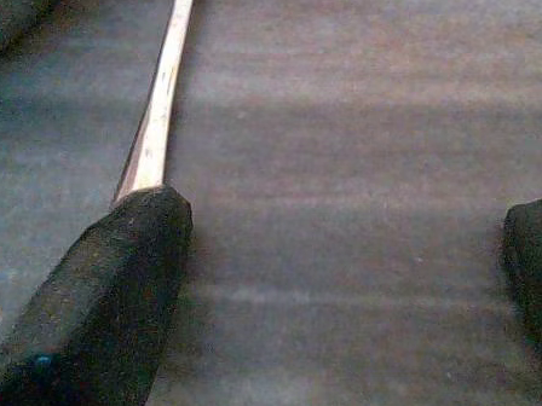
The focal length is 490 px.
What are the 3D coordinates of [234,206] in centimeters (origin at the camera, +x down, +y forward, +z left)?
(0.1, 10.7, 0.8)

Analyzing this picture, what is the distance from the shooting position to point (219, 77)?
0.123 metres

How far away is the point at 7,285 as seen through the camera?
0.102 metres

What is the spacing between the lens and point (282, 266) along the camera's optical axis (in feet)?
0.326

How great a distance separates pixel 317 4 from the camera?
0.134 metres

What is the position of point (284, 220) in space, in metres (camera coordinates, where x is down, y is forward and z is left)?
(0.004, 0.104, -0.003)

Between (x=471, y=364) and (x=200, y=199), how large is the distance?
0.206ft

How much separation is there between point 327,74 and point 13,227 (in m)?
0.080

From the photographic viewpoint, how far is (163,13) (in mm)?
136

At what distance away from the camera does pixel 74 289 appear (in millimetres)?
64

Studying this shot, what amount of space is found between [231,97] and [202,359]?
0.062 metres

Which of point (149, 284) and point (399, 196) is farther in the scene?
point (399, 196)

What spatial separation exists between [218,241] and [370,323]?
0.115 feet

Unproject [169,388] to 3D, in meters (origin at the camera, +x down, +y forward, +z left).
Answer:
(0.033, 0.090, 0.018)

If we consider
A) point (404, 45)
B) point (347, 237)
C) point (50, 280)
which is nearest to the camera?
point (50, 280)

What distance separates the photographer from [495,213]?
0.101 meters

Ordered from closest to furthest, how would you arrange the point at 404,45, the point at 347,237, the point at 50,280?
1. the point at 50,280
2. the point at 347,237
3. the point at 404,45

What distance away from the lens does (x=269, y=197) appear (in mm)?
107

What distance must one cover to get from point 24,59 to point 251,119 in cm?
6.4

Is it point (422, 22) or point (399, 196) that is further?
point (422, 22)

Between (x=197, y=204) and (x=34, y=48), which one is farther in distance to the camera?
(x=34, y=48)

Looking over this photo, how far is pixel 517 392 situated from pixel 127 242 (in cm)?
7.0

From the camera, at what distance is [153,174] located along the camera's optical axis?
0.108 meters
